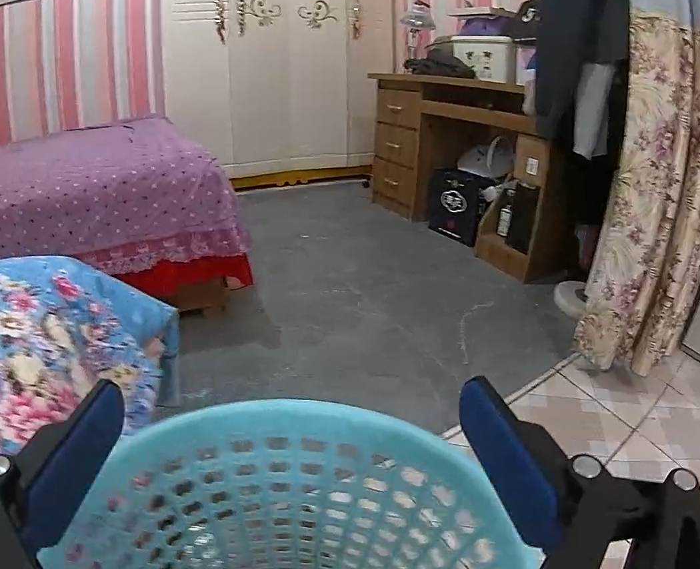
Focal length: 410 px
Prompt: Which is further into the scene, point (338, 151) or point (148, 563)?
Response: Point (338, 151) is more distant.

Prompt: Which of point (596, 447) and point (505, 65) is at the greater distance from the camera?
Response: Point (505, 65), by depth.

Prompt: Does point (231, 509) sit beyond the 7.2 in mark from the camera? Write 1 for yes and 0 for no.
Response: 1

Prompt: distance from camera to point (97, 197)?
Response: Roughly 33.4 in from the viewpoint.

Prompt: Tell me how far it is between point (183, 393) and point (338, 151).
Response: It comes to 84.4 in.

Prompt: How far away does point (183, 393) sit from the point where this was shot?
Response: Somewhere near 35.7 in.

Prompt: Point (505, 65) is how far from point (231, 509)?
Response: They're about 78.4 in apart.

